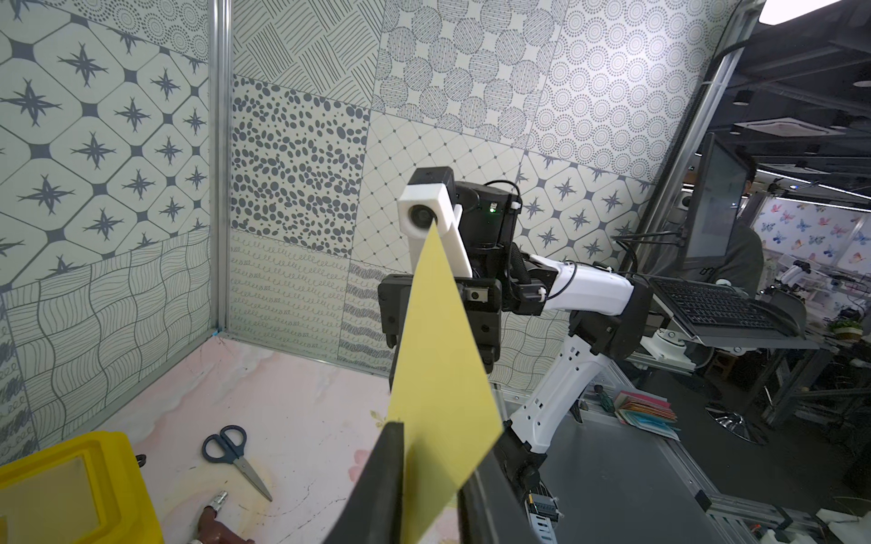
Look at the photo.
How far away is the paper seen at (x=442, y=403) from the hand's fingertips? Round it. I estimate 0.02 meters.
